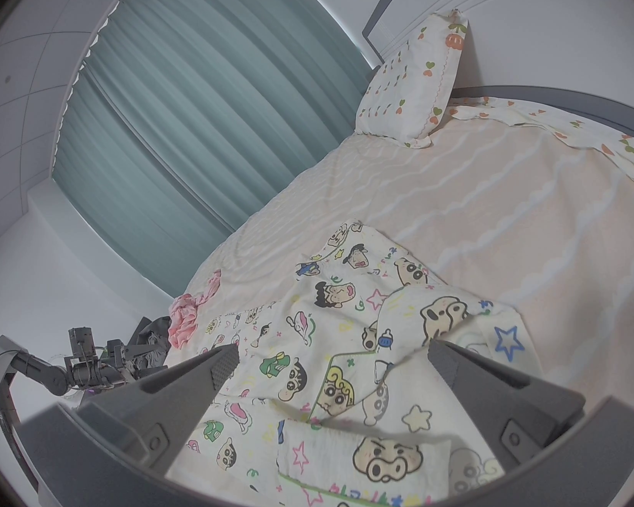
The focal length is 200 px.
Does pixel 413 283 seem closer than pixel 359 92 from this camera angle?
Yes

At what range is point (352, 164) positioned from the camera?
61.2 centimetres

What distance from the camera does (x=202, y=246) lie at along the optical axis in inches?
72.75

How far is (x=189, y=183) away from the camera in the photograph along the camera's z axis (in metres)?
1.463

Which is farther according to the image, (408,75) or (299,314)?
(408,75)

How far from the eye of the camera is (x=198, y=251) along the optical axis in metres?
1.890

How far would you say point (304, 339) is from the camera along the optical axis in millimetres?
242

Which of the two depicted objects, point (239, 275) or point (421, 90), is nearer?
point (421, 90)

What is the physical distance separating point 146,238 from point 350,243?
2.430 meters

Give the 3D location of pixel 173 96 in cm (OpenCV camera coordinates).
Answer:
(-110.3, -116.0, 104.6)

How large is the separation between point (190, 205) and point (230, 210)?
400mm

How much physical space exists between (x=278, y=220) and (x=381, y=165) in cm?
46.3

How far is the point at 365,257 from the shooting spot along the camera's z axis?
278 mm

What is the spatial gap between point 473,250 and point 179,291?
9.612 ft

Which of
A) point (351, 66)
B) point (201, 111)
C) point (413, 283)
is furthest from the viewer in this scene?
point (201, 111)

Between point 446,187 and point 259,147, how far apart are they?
54.74 inches

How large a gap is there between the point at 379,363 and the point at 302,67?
160.6 centimetres

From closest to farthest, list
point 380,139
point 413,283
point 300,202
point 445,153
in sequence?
point 413,283, point 445,153, point 380,139, point 300,202

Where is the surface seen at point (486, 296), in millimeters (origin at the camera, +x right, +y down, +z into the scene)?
(150, 40, 139)

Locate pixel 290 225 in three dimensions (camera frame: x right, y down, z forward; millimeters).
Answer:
(-85, -89, 630)

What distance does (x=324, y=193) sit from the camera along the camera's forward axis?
1.994 ft

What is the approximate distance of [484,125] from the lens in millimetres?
284

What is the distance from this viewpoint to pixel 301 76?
1.054m
